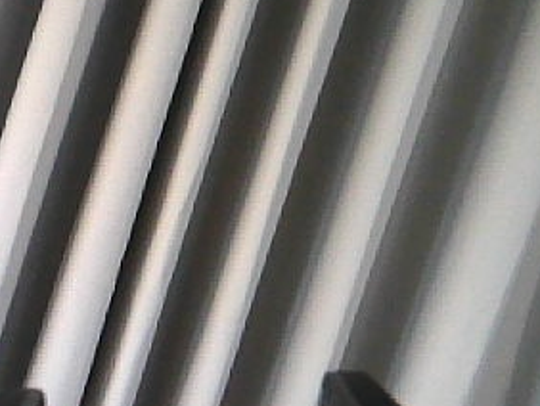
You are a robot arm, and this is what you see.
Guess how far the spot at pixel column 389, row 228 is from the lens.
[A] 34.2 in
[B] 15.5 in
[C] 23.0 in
A
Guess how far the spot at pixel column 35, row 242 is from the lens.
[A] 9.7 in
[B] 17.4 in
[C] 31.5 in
C
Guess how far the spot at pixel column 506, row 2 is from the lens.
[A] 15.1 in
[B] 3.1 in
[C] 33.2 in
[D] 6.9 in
C
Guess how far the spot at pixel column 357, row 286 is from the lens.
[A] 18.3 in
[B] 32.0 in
B
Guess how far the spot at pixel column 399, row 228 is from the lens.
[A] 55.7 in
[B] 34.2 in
B
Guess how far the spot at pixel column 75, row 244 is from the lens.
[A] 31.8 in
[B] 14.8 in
A
